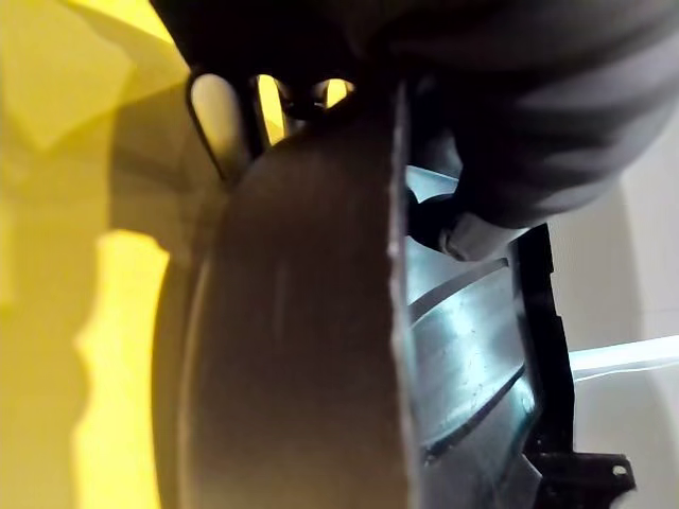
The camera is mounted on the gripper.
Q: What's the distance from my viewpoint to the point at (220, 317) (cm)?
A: about 6.1 cm
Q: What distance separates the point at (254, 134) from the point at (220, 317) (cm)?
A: about 4.4 cm
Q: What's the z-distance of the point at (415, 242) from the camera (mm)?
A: about 106 mm
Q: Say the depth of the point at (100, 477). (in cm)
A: about 6.2 cm
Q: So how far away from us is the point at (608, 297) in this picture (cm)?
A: about 50.7 cm
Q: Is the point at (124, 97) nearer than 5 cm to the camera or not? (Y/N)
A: N
